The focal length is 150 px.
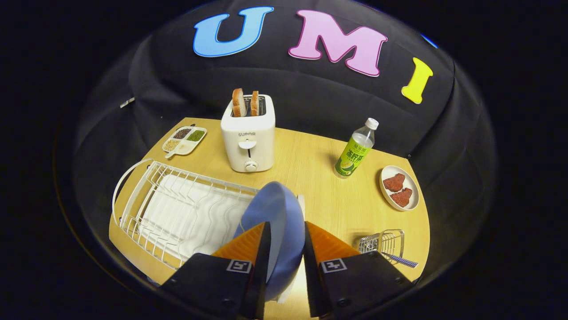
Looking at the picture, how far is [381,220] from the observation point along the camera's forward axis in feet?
1.048

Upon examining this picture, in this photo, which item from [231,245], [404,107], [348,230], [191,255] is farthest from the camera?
[404,107]

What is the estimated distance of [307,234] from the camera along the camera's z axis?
4.48 inches

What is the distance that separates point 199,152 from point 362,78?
2.071 feet

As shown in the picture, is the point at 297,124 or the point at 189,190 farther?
the point at 297,124

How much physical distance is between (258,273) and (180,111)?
0.768 metres

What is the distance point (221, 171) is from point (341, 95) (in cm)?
49.8

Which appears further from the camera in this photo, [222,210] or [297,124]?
[297,124]

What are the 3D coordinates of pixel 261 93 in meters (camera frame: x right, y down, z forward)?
(-0.099, -0.305, 0.462)

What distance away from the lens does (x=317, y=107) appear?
0.502 m

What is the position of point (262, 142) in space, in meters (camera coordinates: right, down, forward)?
(-0.054, -0.056, 0.300)

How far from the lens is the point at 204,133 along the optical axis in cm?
44.4

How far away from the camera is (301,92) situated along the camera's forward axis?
0.455m

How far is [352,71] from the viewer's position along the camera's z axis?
36.5cm

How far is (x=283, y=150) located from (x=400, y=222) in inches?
18.39

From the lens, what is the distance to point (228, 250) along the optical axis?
0.082 m

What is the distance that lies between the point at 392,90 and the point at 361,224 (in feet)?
1.893

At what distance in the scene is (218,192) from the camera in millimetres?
314

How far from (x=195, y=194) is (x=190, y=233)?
0.111 m

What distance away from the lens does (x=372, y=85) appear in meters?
0.395

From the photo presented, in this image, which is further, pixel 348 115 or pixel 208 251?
pixel 348 115

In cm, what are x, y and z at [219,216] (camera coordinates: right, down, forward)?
(-15.0, 12.6, 27.4)

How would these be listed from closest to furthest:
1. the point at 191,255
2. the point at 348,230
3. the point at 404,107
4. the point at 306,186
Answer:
the point at 191,255
the point at 348,230
the point at 306,186
the point at 404,107
